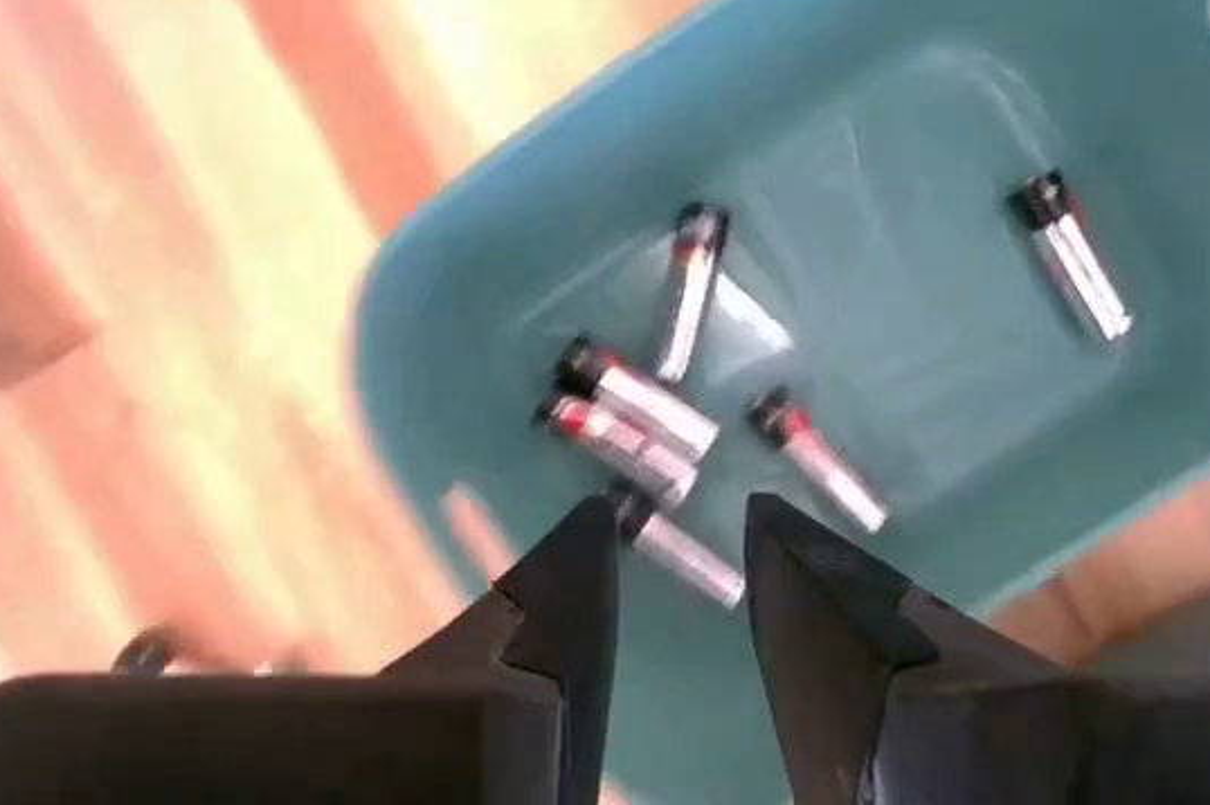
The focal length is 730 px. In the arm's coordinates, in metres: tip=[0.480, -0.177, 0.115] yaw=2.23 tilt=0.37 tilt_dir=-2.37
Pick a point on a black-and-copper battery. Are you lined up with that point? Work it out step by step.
Black-and-copper battery: at (592, 426)
Going straight down, the gripper lands at: (658, 477)
Offset right in the picture ≈ -0.019 m
Offset up in the picture ≈ 0.015 m
Picture right, in the arm's axes = (cos(yaw), sin(yaw)) = (cos(2.23), sin(2.23)) = (-0.612, 0.790)
Picture up, in the arm's axes = (-sin(yaw), cos(yaw)) = (-0.790, -0.612)
Move = offset right × picture right + offset up × picture up = -0.019 × (-0.612, 0.790) + 0.015 × (-0.790, -0.612) = (0.000, -0.024) m
New position = tip + move = (0.480, -0.177) + (0.000, -0.024) = (0.480, -0.201) m
Length of the move = √(0.000² + (-0.024)²) = 0.024 m
Lined up (within 0.02 m)? 0.024 ≥ 0.02, so no
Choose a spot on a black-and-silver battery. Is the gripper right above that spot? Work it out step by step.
Black-and-silver battery: at (779, 419)
Going straight down, the gripper lands at: (658, 477)
Offset right in the picture ≈ 0.034 m
Offset up in the picture ≈ 0.016 m
Picture right, in the arm's axes = (cos(yaw), sin(yaw)) = (cos(2.23), sin(2.23)) = (-0.612, 0.790)
Picture up, in the arm's axes = (-sin(yaw), cos(yaw)) = (-0.790, -0.612)
Move = offset right × picture right + offset up × picture up = 0.034 × (-0.612, 0.790) + 0.016 × (-0.790, -0.612) = (-0.033, 0.017) m
New position = tip + move = (0.480, -0.177) + (-0.033, 0.017) = (0.447, -0.160) m
Length of the move = √((-0.033)² + 0.017²) = 0.037 m
Lined up (within 0.02 m)? 0.037 ≥ 0.02, so no
